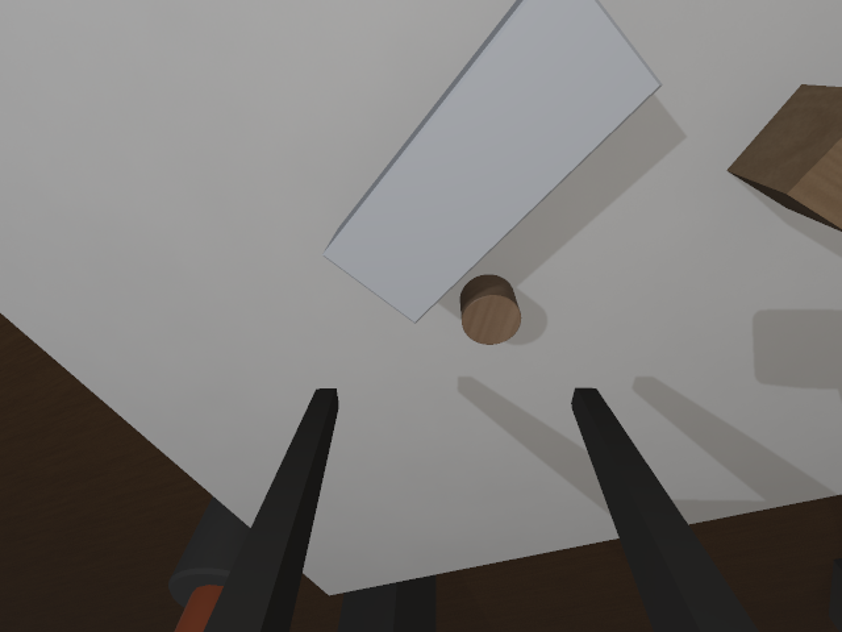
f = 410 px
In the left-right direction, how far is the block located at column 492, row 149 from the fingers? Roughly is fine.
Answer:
1 centimeter to the right.
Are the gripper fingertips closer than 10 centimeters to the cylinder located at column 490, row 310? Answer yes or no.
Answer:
Yes.
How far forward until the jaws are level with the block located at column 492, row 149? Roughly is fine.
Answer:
3 centimeters.
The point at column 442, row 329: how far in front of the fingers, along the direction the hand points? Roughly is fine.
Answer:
6 centimeters.
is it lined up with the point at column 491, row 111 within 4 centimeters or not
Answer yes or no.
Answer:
No.
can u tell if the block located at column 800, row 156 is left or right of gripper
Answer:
Right.
